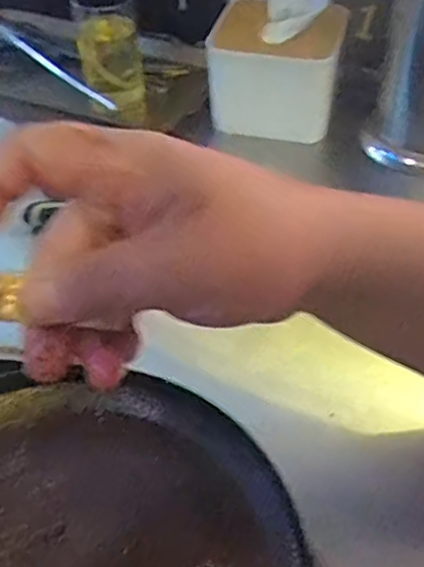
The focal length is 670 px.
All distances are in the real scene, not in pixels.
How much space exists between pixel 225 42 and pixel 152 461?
44.2 centimetres

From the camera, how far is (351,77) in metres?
0.649

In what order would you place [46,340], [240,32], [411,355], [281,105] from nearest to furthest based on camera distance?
1. [46,340]
2. [411,355]
3. [281,105]
4. [240,32]

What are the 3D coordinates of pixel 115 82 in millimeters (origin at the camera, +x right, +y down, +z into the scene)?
(-92, -190, 628)

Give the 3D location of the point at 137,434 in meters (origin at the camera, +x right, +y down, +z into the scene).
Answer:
(-0.038, 0.076, 0.342)

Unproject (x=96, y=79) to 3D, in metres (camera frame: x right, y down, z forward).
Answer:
(-0.108, -0.191, 0.622)

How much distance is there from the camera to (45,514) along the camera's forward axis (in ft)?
1.067

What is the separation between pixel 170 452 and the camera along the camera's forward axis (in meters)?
0.336

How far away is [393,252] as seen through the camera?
265 mm

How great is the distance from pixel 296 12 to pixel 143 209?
0.407 m

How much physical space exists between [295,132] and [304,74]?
0.052m

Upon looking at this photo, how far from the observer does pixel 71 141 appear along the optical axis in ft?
0.805

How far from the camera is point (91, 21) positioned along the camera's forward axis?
588mm

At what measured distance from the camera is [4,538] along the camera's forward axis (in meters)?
0.317

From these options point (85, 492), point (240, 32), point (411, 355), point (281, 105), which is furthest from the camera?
point (240, 32)

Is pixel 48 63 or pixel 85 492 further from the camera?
pixel 48 63

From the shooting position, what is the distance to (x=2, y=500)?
328 mm

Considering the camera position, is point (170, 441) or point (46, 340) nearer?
point (46, 340)

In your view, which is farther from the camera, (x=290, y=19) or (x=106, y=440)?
(x=290, y=19)

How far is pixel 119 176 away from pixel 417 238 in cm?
12.3

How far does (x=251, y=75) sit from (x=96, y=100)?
0.154 meters

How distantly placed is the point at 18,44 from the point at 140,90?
13.8 centimetres

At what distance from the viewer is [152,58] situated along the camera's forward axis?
26.43 inches
